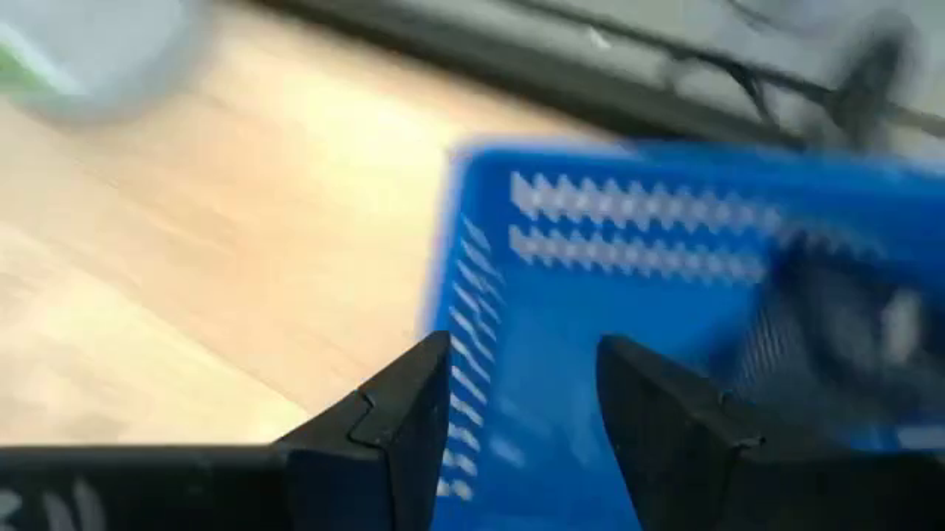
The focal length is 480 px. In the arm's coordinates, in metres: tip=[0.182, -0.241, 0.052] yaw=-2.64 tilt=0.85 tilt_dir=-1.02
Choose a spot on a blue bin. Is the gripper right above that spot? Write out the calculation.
Blue bin: pixel (612, 241)
Going straight down, the gripper lands at: (516, 403)
Gap right in the picture ≈ 0.034 m
Gap up in the picture ≈ 0.049 m
Picture right, in the arm's axes = (cos(yaw), sin(yaw)) = (cos(-2.64), sin(-2.64)) = (-0.877, -0.481)
Picture up, in the arm's axes = (-sin(yaw), cos(yaw)) = (0.481, -0.877)
Move = gap right × picture right + gap up × picture up = 0.034 × (-0.877, -0.481) + 0.049 × (0.481, -0.877) = (-0.006, -0.059) m
Target = tip + move = (0.182, -0.241) + (-0.006, -0.059) = (0.176, -0.300) m
Distance to move = √((-0.006)² + (-0.059)²) = 0.059 m
Lined up (within 0.02 m)? 0.059 ≥ 0.02, so no
